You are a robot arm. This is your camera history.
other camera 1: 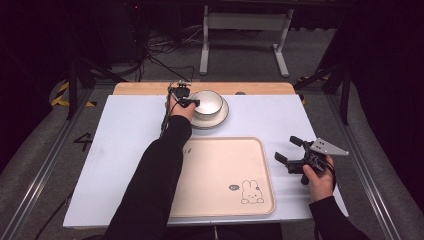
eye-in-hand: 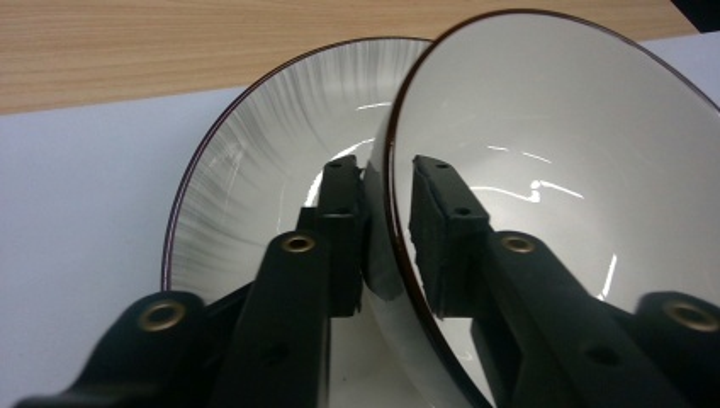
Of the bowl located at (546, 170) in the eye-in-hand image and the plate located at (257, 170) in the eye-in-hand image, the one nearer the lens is the plate.
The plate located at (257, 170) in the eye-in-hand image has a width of 0.038 m.
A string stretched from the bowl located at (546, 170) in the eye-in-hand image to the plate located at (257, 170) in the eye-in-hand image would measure 0.119 m.
